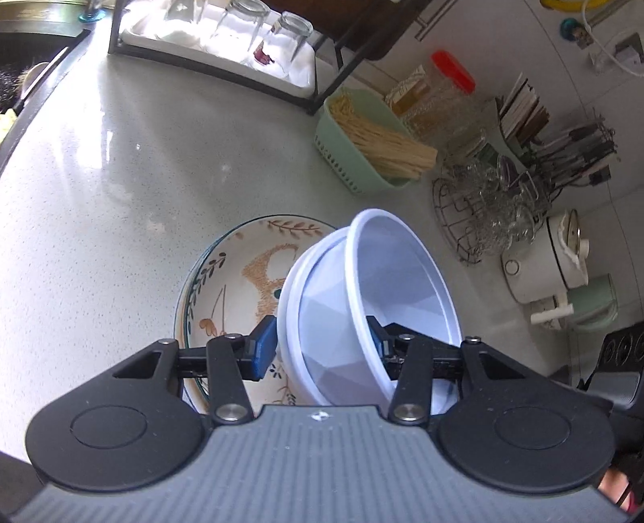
### Tell me which of the pale speckled stone countertop at (120, 181) and pixel (356, 106) sits nearer to the lens.
The pale speckled stone countertop at (120, 181).

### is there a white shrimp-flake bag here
No.

### What's the depth of the nested white plastic bowls in this frame?
20.4 centimetres.

